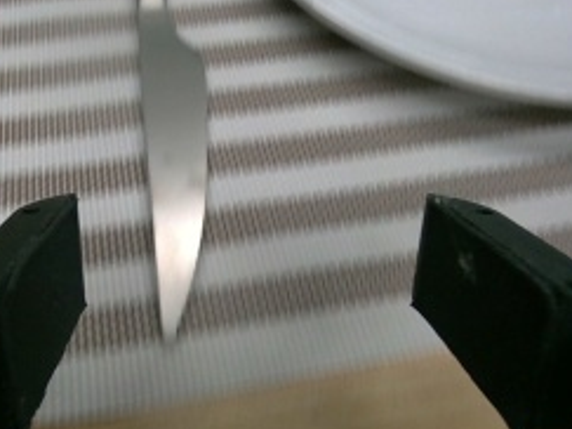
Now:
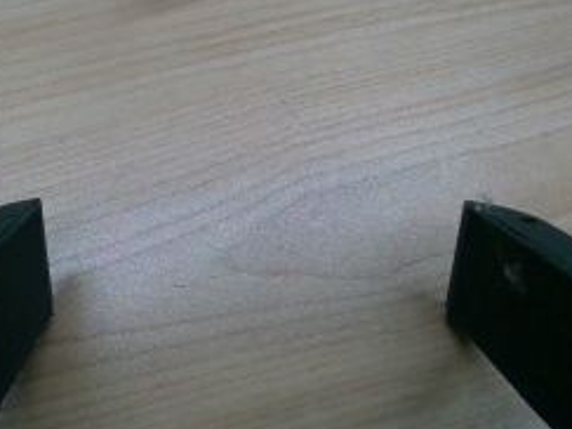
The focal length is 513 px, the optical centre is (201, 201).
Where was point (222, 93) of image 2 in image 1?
out of view
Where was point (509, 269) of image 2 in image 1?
on the gripper
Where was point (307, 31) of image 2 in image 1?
out of view
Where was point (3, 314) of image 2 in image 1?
on the gripper
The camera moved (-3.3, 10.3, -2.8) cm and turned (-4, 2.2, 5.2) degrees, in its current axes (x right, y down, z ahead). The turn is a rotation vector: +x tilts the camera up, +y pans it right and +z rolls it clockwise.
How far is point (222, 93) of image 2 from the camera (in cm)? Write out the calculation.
Match in image 1: out of view, so can't triangulate
Depth by eye ≈ 12.9 cm
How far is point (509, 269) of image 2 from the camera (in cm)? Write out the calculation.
Match in image 1: it moves with the camera, so can't triangulate
Depth by eye ≈ 7.7 cm
